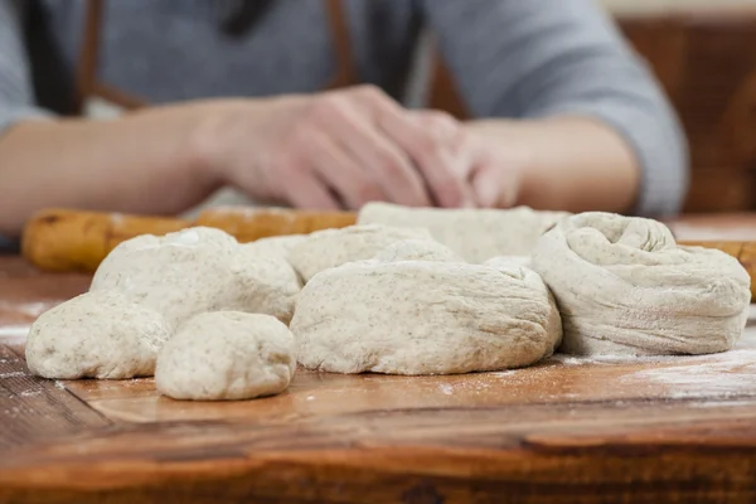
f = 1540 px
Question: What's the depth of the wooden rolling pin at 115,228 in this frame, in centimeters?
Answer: It's roughly 99.5 cm from the lens.

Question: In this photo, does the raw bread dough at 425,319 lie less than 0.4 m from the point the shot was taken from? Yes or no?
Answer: no

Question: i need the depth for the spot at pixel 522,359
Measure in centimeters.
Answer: About 77.1 cm.

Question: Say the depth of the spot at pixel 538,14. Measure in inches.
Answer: Close to 58.0 in.

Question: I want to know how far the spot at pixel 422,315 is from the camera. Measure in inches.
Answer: 30.0 in or so.

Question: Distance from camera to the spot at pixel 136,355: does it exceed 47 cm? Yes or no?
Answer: yes

